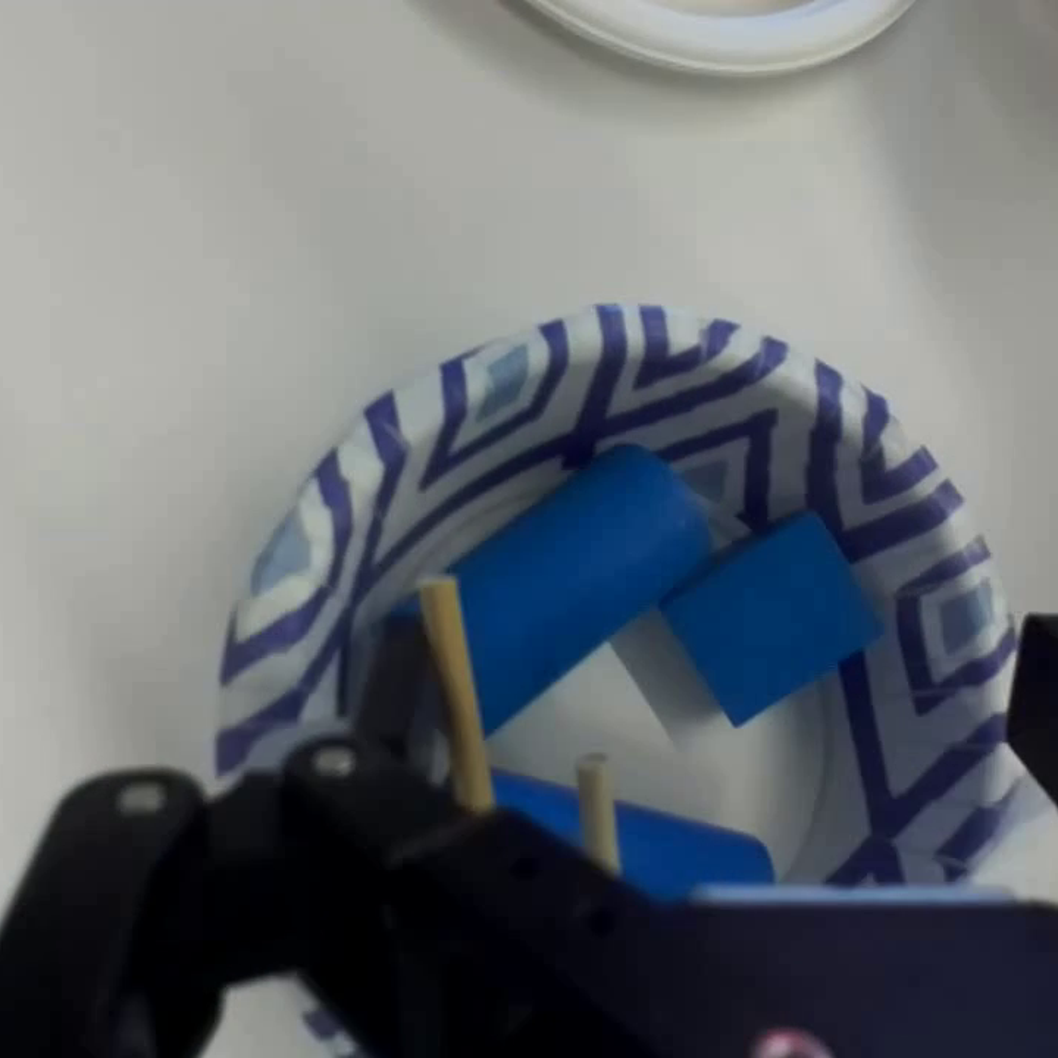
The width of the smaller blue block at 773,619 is 1.5 inches.
